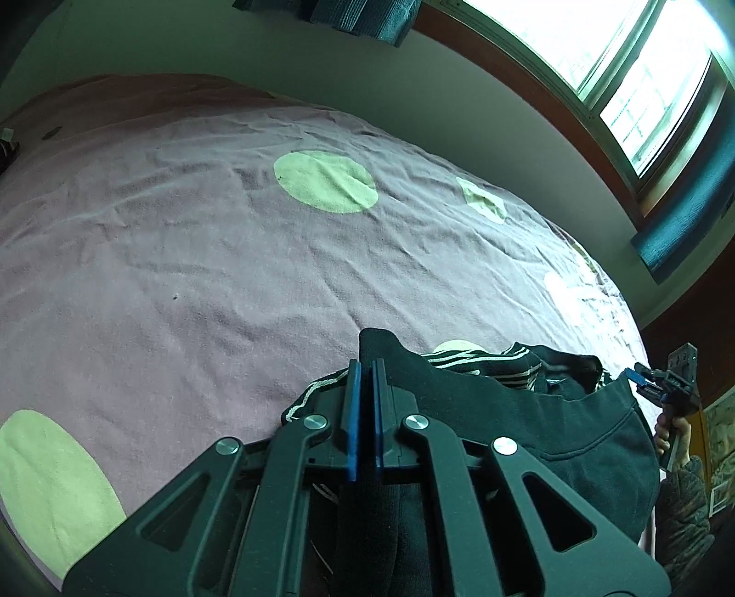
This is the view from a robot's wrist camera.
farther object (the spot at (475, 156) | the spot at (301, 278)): the spot at (475, 156)
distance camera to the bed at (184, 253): 15.8 cm
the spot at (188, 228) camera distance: 16.7 cm
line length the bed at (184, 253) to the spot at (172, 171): 9.6 cm
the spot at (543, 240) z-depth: 44.9 cm
